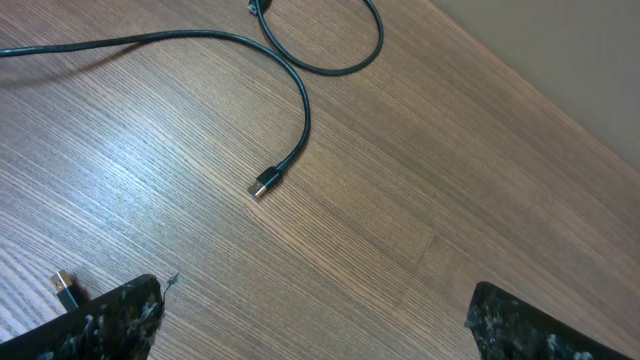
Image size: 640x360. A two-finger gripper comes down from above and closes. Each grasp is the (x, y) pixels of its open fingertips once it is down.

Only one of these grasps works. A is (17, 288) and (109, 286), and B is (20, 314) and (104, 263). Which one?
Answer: B

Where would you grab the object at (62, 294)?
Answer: [[38, 306], [92, 274]]

